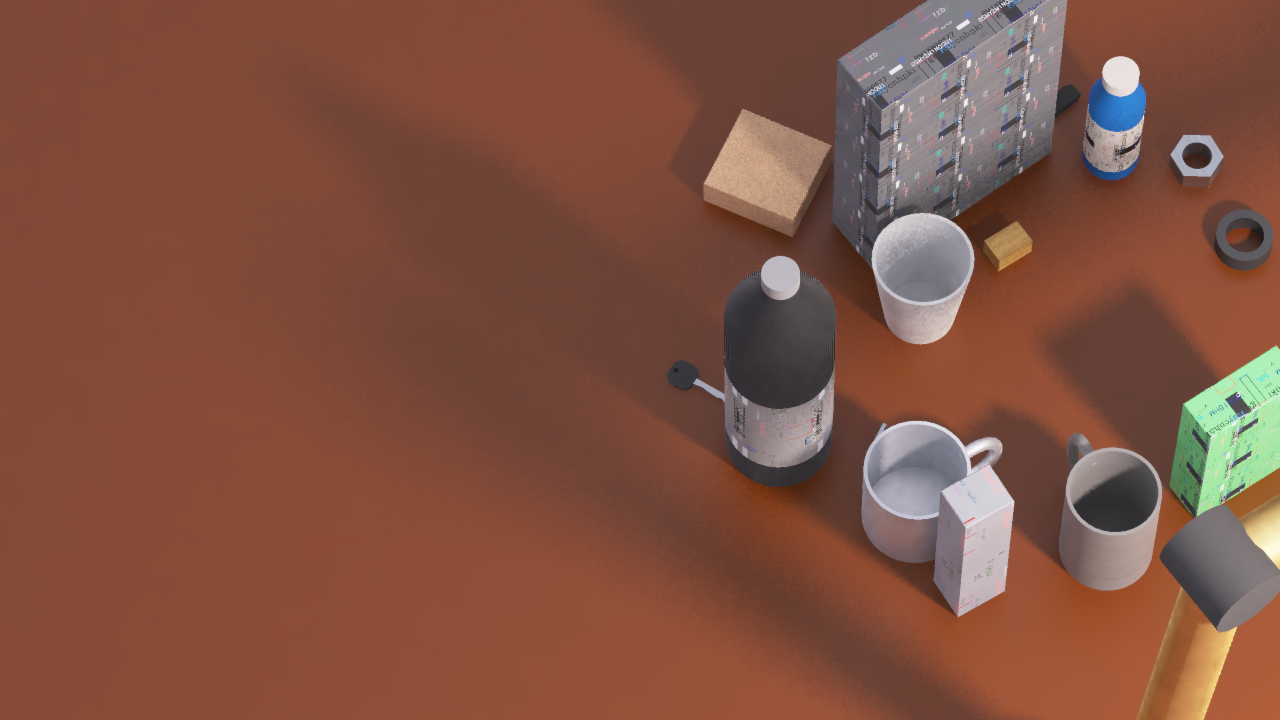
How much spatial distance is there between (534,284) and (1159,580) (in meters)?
0.576

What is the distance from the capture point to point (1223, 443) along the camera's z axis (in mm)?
4458

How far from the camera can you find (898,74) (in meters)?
4.427

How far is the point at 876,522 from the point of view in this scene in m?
4.529

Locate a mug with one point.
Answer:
[1108,515]

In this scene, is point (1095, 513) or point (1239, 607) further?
point (1095, 513)

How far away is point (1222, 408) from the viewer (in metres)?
4.439

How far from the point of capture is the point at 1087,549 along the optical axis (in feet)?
14.733

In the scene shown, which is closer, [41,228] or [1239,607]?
[1239,607]

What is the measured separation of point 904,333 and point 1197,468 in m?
0.285

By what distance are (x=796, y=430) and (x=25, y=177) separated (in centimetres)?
71.3

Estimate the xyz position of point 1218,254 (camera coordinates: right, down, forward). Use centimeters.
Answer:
(48.1, -8.8, 467.3)

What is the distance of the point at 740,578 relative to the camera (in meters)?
4.564

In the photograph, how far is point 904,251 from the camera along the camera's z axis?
15.172ft

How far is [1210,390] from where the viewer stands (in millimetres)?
4446

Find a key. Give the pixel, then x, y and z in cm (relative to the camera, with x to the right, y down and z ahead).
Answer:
(689, 379), at (4.1, 1.6, 463.5)

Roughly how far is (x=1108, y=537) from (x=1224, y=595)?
1.576 ft

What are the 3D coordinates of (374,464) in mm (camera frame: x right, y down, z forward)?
(-218, 86, 4612)
